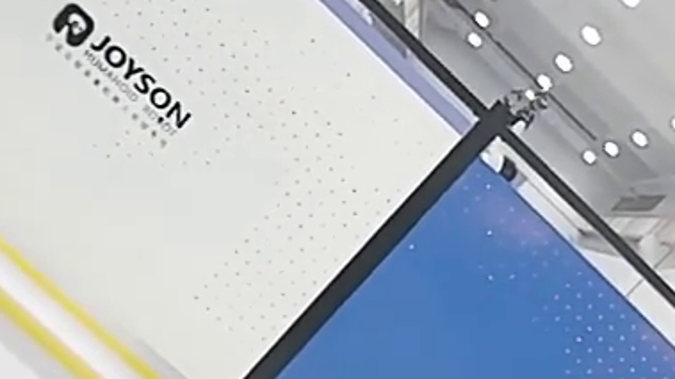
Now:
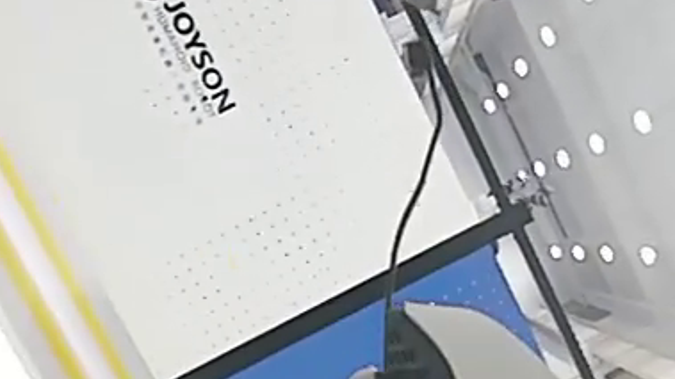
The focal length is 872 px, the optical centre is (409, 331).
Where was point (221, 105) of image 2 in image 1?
[178, 120]
